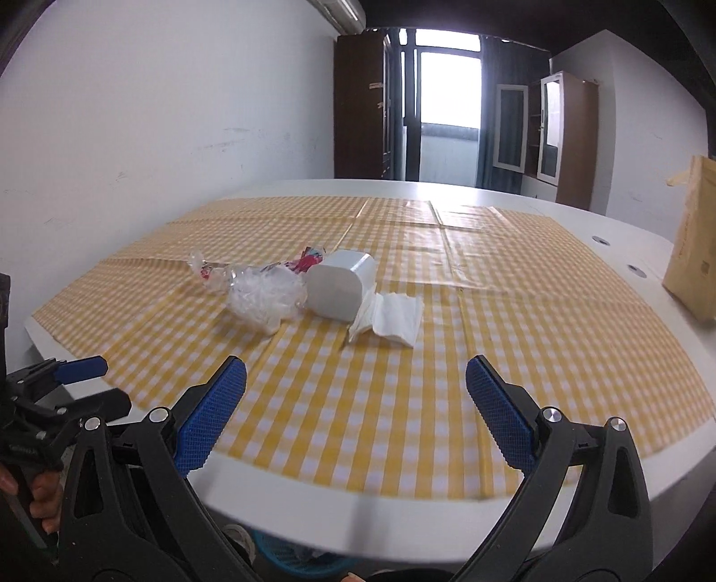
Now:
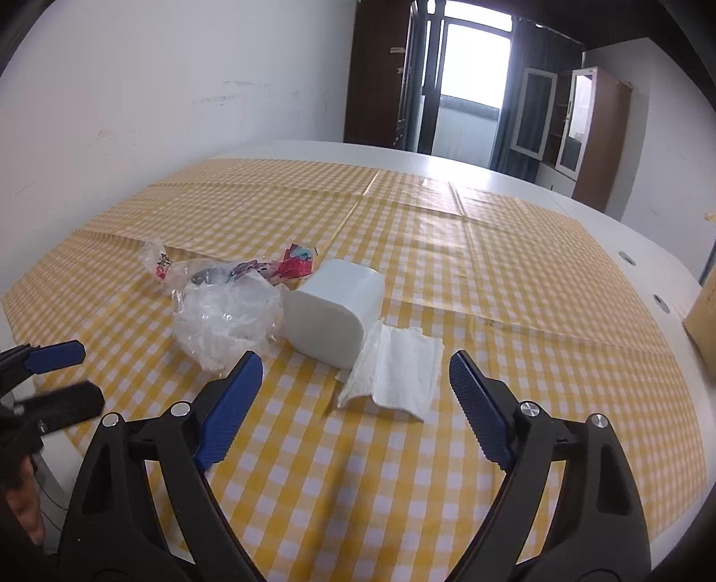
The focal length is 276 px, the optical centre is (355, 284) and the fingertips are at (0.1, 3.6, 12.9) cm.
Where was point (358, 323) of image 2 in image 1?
[360, 282]
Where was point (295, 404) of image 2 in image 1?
[319, 344]
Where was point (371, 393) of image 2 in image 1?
[372, 328]
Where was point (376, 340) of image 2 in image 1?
[373, 298]
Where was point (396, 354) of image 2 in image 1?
[387, 305]
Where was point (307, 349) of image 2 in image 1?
[324, 313]
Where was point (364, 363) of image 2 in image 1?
[365, 311]
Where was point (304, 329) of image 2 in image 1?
[322, 296]
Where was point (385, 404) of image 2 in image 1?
[382, 333]
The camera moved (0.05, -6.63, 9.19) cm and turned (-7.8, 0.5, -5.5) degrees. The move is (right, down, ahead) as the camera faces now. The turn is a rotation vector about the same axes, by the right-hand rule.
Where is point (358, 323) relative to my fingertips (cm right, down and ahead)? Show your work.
In image 1: (360, 282)
Lens distortion: small
With the camera's turn undone = (360, 282) rotated by (7.8, -0.5, 5.5) degrees = (360, 245)
Parallax in y = 245 - 323 = -78 px
Pixels from centre = 245 - 284 = -39 px
Depth = (focal length * move down - pixels from centre * move ahead) / parallax = (276 * (-6.63) - (-39) * 9.19) / (-78) = (-1829.88 - (-358.41)) / (-78) = -1471.47 / (-78) = 18.9 cm
Right of the camera = (x - centre x) * depth / focal length = (358 - 355) * 18.9 / 276 = 0.2 cm
Down from the camera = (y - centre y) * depth / focal length = (323 - 284) * 18.9 / 276 = 2.7 cm
Offset = (right, down, depth) - fingertips = (0.2, 2.7, 18.9) - (0.1, 3.6, 12.9) = (0.1, -0.9, 6.0) cm
If I closed now, would that point be between the fingertips? no
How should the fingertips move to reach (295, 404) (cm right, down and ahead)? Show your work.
In image 1: (319, 344)
Lens distortion: too large to triangulate
Depth ≈ 18.0 cm
Right of the camera ≈ -4.3 cm
Down from the camera ≈ 8.6 cm
Offset = (right, down, depth) - fingertips = (-4.3, 8.6, 18.0) - (0.1, 3.6, 12.9) = (-4.4, 5.0, 5.1) cm
If I closed now, would that point be between the fingertips? no
